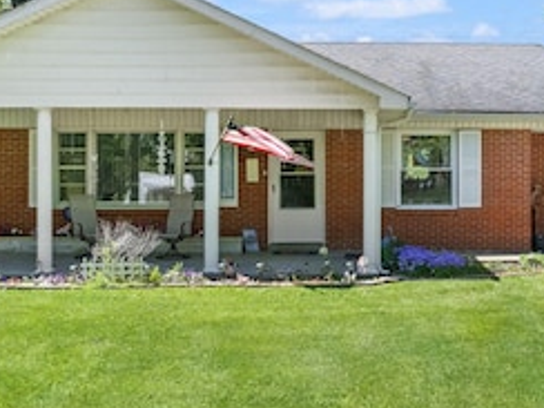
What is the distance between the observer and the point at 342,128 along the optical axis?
53.7ft

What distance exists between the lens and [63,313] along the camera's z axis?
11408 millimetres

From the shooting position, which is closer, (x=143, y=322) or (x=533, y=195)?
(x=143, y=322)

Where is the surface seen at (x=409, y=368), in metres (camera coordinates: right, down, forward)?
(1.26, 1.51, 8.56)

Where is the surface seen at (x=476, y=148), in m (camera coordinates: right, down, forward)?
(3.65, -1.00, 16.48)

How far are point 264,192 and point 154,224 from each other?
210cm

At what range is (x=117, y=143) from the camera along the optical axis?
17.8 meters

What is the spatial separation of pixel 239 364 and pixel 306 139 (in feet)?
29.7

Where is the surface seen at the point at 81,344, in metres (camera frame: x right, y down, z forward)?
(-1.88, 1.40, 9.80)

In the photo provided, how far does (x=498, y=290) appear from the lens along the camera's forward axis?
40.1ft

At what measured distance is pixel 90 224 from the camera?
16.0 m

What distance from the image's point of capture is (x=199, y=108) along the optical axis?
1422cm

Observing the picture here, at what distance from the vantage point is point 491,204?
54.3 ft

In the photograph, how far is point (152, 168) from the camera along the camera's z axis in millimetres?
17870

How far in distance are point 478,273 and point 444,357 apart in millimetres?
5242

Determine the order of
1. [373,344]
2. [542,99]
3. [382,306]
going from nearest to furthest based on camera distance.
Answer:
[373,344] → [382,306] → [542,99]

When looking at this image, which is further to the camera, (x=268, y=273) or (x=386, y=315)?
(x=268, y=273)

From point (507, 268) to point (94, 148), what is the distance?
7.98m

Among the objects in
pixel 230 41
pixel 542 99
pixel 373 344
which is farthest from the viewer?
pixel 542 99

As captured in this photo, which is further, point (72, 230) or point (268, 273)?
point (72, 230)

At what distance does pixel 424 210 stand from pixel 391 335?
719 centimetres

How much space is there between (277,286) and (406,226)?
4406 millimetres

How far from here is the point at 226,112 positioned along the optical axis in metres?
15.7
